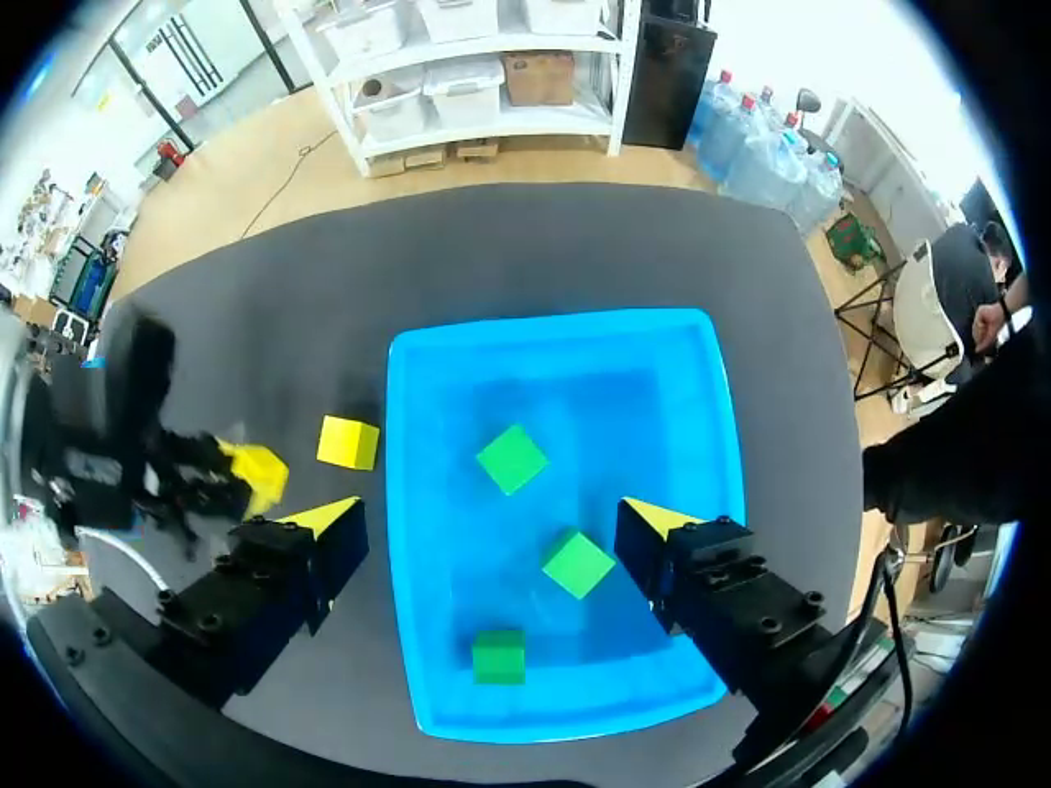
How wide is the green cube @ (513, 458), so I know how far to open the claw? 29 mm
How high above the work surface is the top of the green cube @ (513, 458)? 39 mm
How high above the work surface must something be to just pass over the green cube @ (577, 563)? 40 mm
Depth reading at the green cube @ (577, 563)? 163 mm
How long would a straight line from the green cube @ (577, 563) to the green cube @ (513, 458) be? 67 mm
